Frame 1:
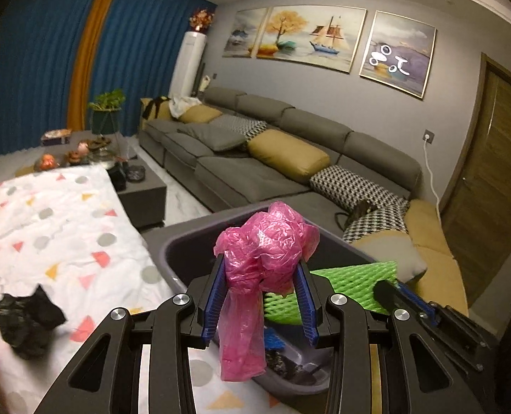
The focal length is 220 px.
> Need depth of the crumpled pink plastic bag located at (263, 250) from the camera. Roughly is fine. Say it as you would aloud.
Ten centimetres
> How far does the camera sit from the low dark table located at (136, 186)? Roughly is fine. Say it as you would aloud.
Eighty-seven centimetres
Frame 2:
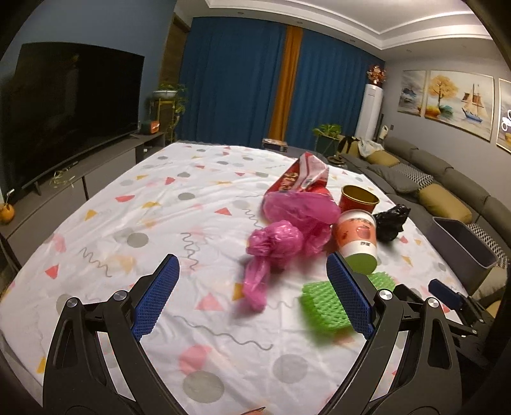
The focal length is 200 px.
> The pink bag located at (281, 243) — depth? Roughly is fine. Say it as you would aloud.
Nineteen centimetres
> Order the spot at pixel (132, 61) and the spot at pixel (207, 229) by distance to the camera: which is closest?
The spot at pixel (207, 229)
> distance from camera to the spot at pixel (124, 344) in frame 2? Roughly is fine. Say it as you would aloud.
Four centimetres
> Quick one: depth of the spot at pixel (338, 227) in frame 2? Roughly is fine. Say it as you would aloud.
Twenty-six centimetres
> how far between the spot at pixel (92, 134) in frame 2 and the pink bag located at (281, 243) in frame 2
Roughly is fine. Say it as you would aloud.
One hundred sixty-six centimetres
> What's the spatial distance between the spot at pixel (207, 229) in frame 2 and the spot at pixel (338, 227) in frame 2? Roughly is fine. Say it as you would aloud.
Nineteen centimetres
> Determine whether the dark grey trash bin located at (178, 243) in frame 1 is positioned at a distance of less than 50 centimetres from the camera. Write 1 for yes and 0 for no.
1
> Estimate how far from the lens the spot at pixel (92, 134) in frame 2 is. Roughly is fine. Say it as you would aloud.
One hundred six centimetres
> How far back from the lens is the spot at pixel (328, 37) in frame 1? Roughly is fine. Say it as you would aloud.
One hundred fifty-four centimetres
